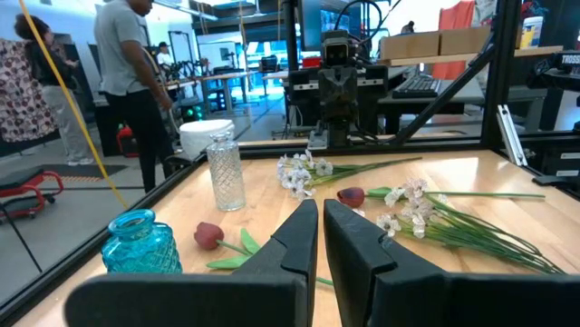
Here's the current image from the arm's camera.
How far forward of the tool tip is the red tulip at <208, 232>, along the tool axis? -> approximately 0.255 m
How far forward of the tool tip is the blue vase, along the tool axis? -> approximately 0.087 m
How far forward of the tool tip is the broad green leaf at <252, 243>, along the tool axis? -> approximately 0.243 m
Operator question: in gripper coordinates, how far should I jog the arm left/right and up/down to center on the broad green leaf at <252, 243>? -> left: 0.066 m and down: 0.180 m
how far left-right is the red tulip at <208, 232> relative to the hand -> left: 0.127 m
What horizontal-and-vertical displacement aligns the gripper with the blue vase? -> left: 0.125 m and down: 0.078 m
